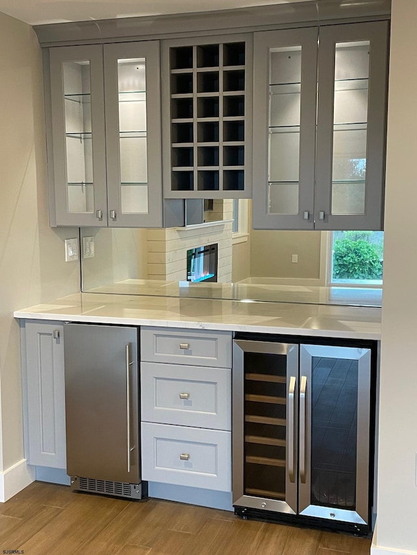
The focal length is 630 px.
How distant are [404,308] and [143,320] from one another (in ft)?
3.97

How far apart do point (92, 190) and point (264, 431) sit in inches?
61.1

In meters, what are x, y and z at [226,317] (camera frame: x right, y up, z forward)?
(0.09, -0.19, 3.01)

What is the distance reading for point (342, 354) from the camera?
2.70 meters

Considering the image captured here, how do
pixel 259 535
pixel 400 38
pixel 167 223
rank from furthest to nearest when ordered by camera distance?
pixel 167 223
pixel 259 535
pixel 400 38

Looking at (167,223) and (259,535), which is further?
(167,223)

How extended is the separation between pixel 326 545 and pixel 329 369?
2.49 ft

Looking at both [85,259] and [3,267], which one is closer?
[3,267]

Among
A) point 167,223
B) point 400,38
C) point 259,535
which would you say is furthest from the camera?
point 167,223

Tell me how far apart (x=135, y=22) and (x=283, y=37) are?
734 mm

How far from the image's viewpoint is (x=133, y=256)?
12.0ft

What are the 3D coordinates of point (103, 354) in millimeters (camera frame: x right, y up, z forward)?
(-507, -373, 3070)

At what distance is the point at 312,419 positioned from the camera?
2791 mm

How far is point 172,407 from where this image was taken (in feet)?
9.89

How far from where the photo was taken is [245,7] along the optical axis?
2939mm

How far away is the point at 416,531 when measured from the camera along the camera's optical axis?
2.47 metres

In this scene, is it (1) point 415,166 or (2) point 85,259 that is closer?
(1) point 415,166

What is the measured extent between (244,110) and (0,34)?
1.23m

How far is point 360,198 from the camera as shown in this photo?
2.99 meters

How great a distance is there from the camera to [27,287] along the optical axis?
10.8 ft

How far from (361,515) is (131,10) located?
2522 millimetres

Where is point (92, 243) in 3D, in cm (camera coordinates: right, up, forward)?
(-70, 20, 379)

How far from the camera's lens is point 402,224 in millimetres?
2340
